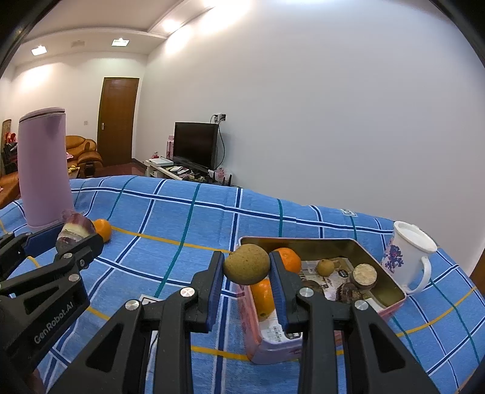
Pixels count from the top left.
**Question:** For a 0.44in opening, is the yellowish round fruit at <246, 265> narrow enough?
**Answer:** no

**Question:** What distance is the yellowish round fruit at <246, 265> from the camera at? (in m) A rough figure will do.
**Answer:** Depth: 0.10m.

